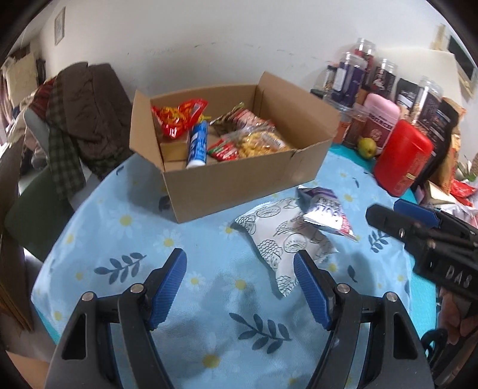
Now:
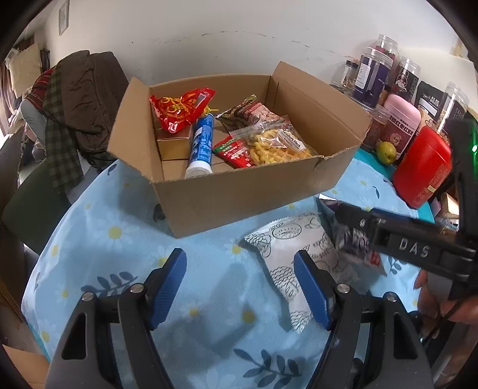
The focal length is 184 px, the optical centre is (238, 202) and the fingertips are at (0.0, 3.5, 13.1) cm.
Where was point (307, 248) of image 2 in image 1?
[285, 223]
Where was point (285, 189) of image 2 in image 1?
[267, 179]
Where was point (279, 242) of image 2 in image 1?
[262, 220]
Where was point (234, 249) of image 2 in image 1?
[227, 230]
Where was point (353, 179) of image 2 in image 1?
[333, 172]
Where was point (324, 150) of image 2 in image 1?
[300, 146]
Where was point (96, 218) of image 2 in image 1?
[109, 209]
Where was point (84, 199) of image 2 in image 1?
[96, 195]
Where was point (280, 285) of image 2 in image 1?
[266, 257]
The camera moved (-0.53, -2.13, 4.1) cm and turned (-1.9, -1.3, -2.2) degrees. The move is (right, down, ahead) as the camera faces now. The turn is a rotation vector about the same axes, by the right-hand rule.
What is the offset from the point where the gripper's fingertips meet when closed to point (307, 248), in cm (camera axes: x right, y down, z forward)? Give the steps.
Match in image 1: (285, 223)
Lens distortion: too large to triangulate
Estimated depth ≈ 14.6 cm
Right of the camera ≈ 5.9 cm
Down from the camera ≈ 3.9 cm
Offset = (right, down, depth) - fingertips = (5.9, 3.9, 14.6) - (0.0, 3.5, 13.1) = (5.9, 0.4, 1.5) cm
Would the fingertips close on that exact spot? no
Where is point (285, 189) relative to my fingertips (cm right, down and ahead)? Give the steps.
Match in image 1: (267, 179)
Lens distortion: small
Corrected for the turn = (267, 179) rotated by (1.9, 1.3, 2.2) degrees = (272, 174)
Parallax in y = 174 - 189 = -15 px
Pixels from centre = 174 - 202 = -28 px
Depth = (focal length × move down - pixels from centre × move ahead) / parallax = (184 × (-2.13) - (-28) × 4.1) / (-15) = (-391.92 - (-114.8)) / (-15) = -277.12 / (-15) = 18.5 cm
Right of the camera = (x - centre x) × depth / focal length = (285 - 238) × 18.5 / 184 = 4.7 cm
Down from the camera = (y - centre y) × depth / focal length = (189 - 202) × 18.5 / 184 = -1.3 cm
Offset = (right, down, depth) - fingertips = (4.7, -1.3, 18.5) - (0.0, 3.5, 13.1) = (4.7, -4.8, 5.4) cm
Would the fingertips close on that exact spot? no
